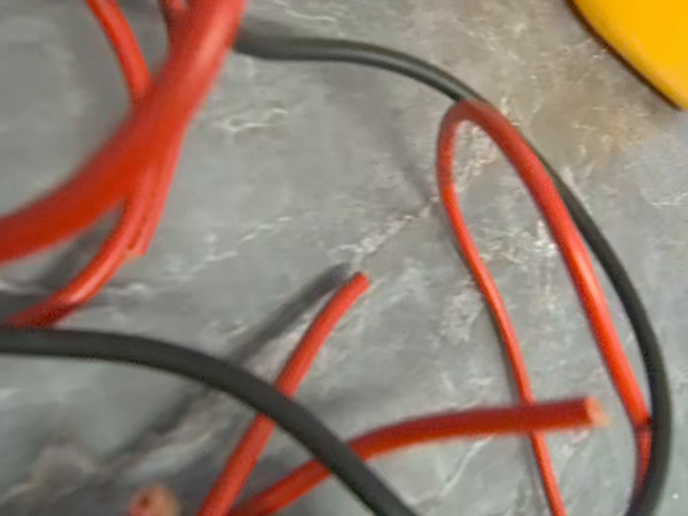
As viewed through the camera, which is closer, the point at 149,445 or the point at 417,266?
the point at 149,445

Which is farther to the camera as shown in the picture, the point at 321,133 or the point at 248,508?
the point at 321,133

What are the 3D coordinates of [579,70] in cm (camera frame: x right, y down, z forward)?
(7.5, -5.6, 20.0)

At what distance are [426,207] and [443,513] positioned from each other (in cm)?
5.6

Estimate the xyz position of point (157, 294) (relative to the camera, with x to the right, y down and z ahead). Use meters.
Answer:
(-0.026, 0.004, 0.093)

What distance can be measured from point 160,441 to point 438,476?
0.194 feet

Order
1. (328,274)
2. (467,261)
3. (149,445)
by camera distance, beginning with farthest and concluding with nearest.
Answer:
(467,261) → (328,274) → (149,445)

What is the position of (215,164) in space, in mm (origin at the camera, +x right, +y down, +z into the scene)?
(-20, -14, 103)

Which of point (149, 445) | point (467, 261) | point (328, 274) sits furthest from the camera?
point (467, 261)

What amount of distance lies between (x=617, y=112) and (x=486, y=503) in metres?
0.14

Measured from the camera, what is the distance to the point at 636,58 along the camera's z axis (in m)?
0.21

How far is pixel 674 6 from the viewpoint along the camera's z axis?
18.3cm

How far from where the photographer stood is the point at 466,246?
0.14 m

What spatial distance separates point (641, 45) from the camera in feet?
0.67

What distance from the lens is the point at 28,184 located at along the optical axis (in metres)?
0.08

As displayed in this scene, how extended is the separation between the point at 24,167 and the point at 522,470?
11.6 cm

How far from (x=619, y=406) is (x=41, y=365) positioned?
0.15 meters

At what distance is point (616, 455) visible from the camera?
6.95 inches

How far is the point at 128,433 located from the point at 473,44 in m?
0.12

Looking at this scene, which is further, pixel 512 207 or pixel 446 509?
pixel 512 207

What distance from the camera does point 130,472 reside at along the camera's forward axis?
8.8cm

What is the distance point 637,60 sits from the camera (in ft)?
0.70

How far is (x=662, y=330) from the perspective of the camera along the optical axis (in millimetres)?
212
